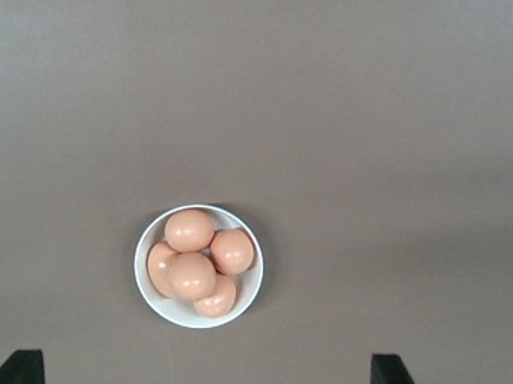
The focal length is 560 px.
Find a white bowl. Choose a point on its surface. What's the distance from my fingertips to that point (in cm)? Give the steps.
Where the fingertips would meet: pixel (212, 366), depth: about 16.4 cm
White bowl: pixel (180, 312), depth: about 52.8 cm
Ahead = object depth - fingertip depth = 52.8 - 16.4 = 36.4 cm
Right of the fingertips: about -5.5 cm
Down from the fingertips: about 8.2 cm
Straight-line distance = sqrt(ahead^2 + right^2 + down^2) = sqrt(36.4^2 + (-5.5)^2 + 8.2^2) = 37.7 cm
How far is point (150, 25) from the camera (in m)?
0.524
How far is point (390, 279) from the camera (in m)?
0.562
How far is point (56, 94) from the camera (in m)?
0.535
